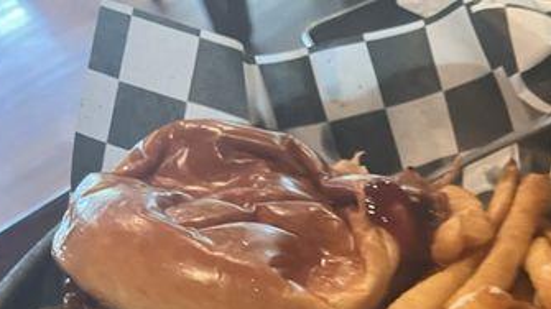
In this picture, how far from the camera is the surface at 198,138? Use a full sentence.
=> Relative to the camera, the surface at 198,138 sits at a depth of 52.6 cm.
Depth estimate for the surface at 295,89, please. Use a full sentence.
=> The surface at 295,89 appears at a camera distance of 58.4 cm.
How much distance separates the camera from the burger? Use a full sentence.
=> The camera is separated from the burger by 47.8 cm.
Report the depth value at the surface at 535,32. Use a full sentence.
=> The camera sees the surface at 535,32 at a depth of 54.6 cm.
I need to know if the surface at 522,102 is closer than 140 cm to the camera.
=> Yes
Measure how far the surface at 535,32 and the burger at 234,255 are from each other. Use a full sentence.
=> The real-world distance between the surface at 535,32 and the burger at 234,255 is approximately 14.9 cm.
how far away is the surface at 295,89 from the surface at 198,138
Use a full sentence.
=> The straight-line distance between the surface at 198,138 and the surface at 295,89 is 7.0 cm.
